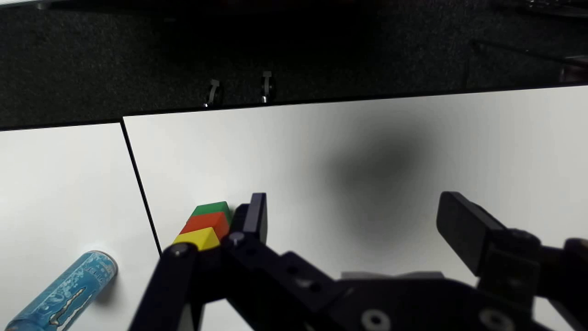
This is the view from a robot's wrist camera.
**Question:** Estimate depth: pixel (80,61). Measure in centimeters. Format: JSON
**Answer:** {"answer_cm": 118.0}

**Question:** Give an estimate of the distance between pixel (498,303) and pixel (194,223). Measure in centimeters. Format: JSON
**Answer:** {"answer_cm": 39.7}

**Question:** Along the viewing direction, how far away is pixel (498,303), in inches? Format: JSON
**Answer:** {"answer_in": 3.0}

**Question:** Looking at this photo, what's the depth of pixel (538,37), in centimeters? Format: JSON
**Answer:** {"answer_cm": 107.3}

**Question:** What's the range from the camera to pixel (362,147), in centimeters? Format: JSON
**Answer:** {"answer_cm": 45.0}

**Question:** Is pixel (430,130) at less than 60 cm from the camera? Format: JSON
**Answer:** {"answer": true}

